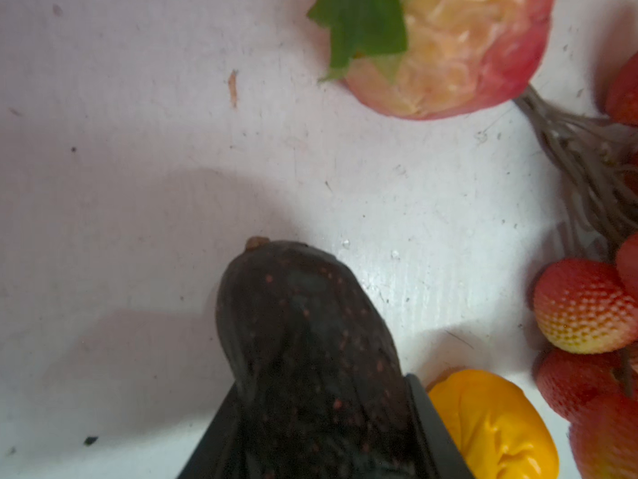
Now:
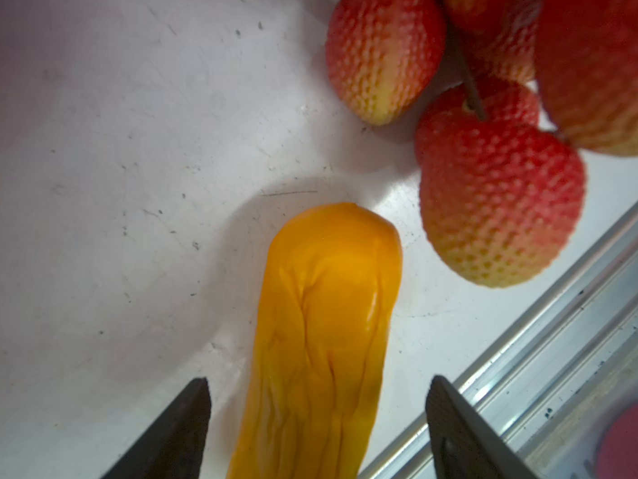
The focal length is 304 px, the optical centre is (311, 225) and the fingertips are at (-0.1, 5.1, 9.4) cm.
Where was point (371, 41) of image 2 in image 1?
[611, 315]
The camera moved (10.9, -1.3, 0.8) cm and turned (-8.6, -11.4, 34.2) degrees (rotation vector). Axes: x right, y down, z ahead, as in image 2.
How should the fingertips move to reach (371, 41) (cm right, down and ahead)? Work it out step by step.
In image 1: (611, 315)
Lens distortion: small
Without the rotation = (611, 315) rotated by (8.6, 11.4, -34.2) degrees = (750, 31)
Parallax in x = 750 − 371 = 379 px
Pixels from centre = 750 − 311 = 439 px
Depth = (focal length × move right − pixels from centre × move ahead) ÷ parallax = (304 × 10.9 − 439 × 0.8) ÷ 379 = (3313.6 − 351.2) ÷ 379 = 2962.4 ÷ 379 = 7.8 cm
Right of the camera ≈ 1.5 cm
Down from the camera ≈ -4.4 cm
From the fingertips = (right, down, depth) − fingertips = (1.5, -4.4, 7.8) − (-0.1, 5.1, 9.4) = (1.6, -9.5, -1.6) cm
Between the fingers? no
